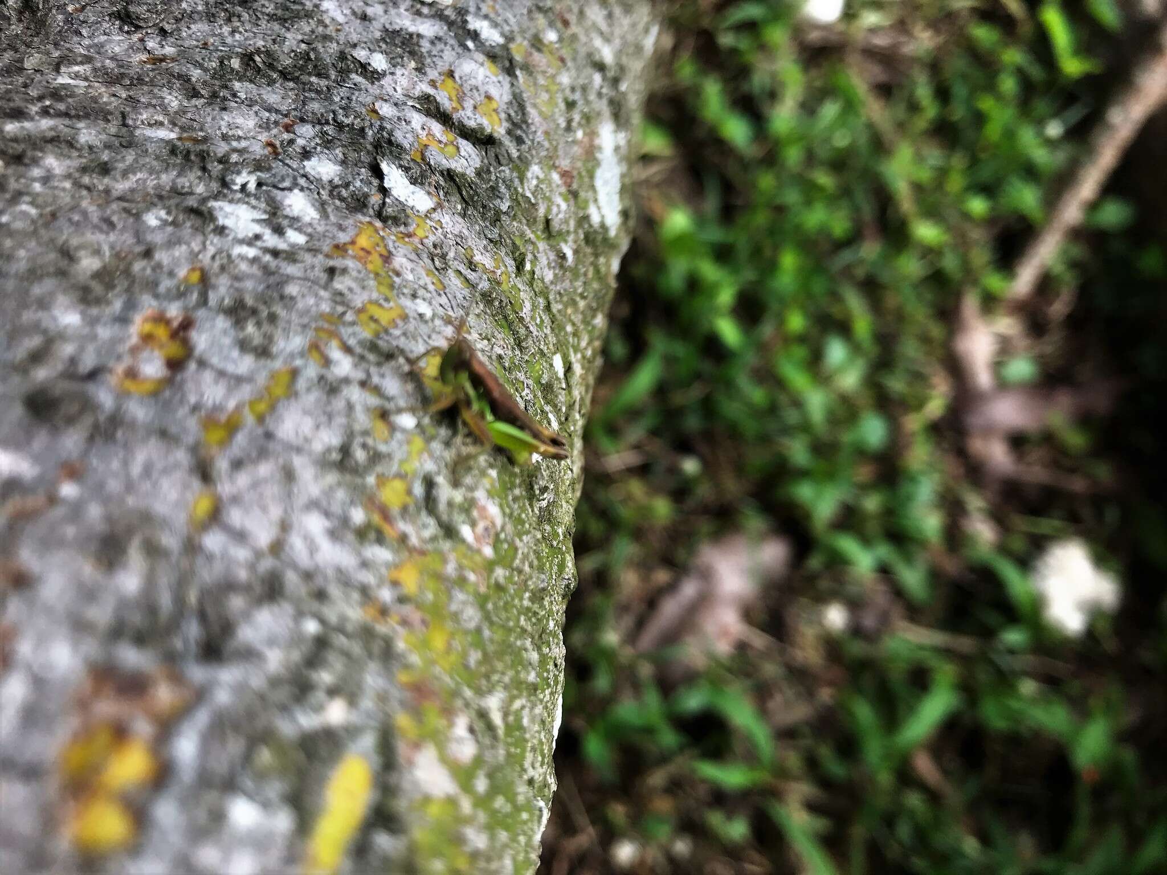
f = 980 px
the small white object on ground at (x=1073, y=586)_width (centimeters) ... 3.6
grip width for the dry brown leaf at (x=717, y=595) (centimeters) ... 3.3
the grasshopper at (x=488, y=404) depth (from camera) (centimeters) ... 15.3
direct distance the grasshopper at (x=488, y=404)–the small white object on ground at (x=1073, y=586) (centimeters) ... 33.9
